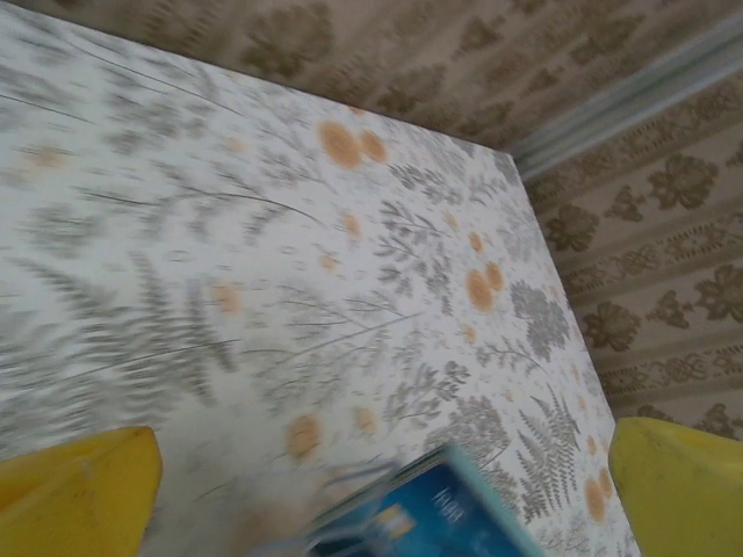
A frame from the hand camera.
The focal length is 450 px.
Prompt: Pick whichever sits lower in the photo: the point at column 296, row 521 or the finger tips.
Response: The point at column 296, row 521

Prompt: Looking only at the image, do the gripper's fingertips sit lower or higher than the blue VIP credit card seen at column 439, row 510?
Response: Higher

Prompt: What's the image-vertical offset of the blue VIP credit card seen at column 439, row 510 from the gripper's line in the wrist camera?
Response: Down: 5.0 cm

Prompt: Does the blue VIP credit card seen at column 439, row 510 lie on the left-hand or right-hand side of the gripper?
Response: Right

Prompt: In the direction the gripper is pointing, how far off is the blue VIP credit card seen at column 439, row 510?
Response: Around 2.2 cm

